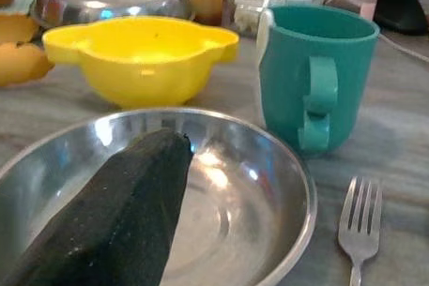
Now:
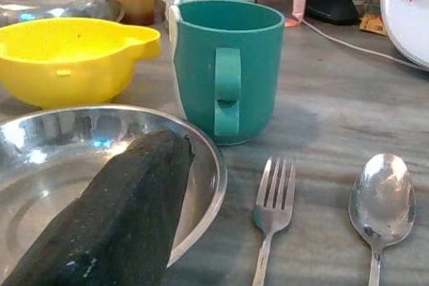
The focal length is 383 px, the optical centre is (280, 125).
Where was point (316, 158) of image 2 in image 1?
[399, 178]
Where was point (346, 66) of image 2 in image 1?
[420, 79]
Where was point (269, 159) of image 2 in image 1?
[354, 179]
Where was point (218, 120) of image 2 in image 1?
[306, 133]
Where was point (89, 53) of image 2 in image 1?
[165, 53]
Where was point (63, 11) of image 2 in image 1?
[139, 10]
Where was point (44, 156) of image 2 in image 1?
hidden
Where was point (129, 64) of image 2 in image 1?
[207, 66]
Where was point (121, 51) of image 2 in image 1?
[202, 53]
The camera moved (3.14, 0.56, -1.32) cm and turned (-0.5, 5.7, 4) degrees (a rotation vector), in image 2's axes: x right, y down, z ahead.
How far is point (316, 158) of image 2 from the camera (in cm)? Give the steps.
Match in image 1: (399, 178)
Lens distortion: small
Corrected for the turn = (399, 178) rotated by (0.5, -5.7, -4) degrees = (361, 166)
Disparity in x = 361 − 316 = 45 px
Pixels from centre = 361 − 280 = 81 px
Depth = (focal length × move right − pixels from centre × move ahead) / disparity = (383 × 3.14 − 81 × (-1.32)) / 45 = (1202.62 − (-106.92)) / 45 = 1309.54 / 45 = 29.1 cm
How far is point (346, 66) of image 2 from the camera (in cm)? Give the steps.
Match in image 1: (420, 79)
Lens distortion: small
Corrected for the turn = (420, 79) rotated by (0.5, -5.7, -4) degrees = (375, 69)
Disparity in x = 375 − 346 = 29 px
Pixels from centre = 375 − 280 = 95 px
Depth = (focal length × move right − pixels from centre × move ahead) / disparity = (383 × 3.14 − 95 × (-1.32)) / 29 = (1202.62 − (-125.4)) / 29 = 1328.02 / 29 = 45.8 cm
